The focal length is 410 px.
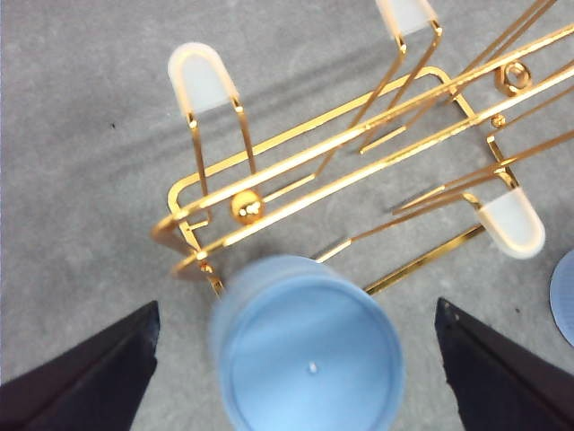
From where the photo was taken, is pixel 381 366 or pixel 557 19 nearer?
pixel 381 366

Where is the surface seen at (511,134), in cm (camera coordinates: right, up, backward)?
(16.9, 6.4, -32.5)

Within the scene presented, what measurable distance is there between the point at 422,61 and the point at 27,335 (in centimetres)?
32.0

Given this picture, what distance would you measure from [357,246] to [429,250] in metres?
0.053

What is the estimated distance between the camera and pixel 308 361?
5.25 inches

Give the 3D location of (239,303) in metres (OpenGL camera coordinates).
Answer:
(-0.021, -0.033, -0.149)

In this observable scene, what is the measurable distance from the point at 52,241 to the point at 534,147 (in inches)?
13.67

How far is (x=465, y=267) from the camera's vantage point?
29.8cm

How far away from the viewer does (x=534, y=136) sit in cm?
32.7

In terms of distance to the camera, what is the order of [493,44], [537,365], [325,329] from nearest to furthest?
[537,365] < [325,329] < [493,44]

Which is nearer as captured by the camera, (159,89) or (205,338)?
(205,338)

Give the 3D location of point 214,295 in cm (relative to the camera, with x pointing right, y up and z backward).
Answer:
(-5.6, -5.4, -27.2)

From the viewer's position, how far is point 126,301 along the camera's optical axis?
26.4 cm

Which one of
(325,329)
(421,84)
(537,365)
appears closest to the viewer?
(537,365)

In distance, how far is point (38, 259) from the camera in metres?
0.262

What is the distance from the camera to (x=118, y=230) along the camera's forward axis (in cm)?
27.2

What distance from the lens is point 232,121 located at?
0.978 ft

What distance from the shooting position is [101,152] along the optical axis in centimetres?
28.1

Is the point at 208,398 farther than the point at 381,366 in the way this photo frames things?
Yes

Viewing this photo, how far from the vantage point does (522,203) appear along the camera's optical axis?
0.150m

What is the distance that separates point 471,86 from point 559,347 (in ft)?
0.679

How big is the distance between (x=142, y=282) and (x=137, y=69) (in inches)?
6.03

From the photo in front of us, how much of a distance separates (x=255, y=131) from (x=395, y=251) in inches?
5.28
